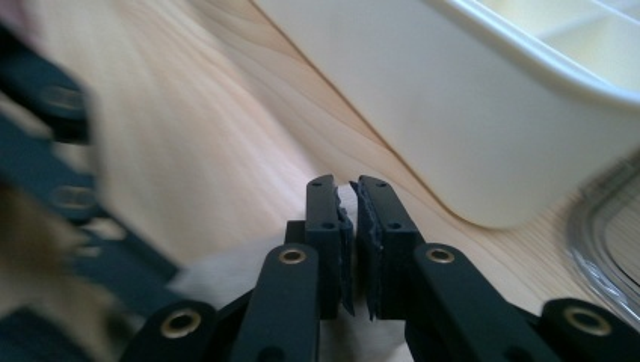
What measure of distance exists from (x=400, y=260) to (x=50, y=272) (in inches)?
4.90

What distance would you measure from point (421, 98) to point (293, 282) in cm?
9.9

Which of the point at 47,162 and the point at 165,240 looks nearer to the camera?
the point at 47,162

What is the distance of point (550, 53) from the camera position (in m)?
0.082

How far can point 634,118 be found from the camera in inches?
3.13

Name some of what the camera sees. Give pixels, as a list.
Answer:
- cloth [219, 278]

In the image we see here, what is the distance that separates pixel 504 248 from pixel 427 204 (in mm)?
35

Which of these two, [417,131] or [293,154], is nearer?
[417,131]

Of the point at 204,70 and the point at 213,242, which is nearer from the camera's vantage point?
the point at 213,242

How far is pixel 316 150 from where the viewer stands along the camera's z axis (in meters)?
0.160

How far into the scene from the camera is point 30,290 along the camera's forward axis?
0.112 metres

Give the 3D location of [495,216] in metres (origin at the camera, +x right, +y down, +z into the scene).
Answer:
(0.069, 0.014, 0.128)

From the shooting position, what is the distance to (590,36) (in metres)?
0.175

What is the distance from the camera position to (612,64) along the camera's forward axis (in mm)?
175

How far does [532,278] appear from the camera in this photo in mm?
129

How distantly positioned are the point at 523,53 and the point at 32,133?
120 millimetres

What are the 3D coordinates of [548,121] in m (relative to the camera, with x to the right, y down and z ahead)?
(0.063, -0.016, 0.089)

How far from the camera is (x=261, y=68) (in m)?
0.194
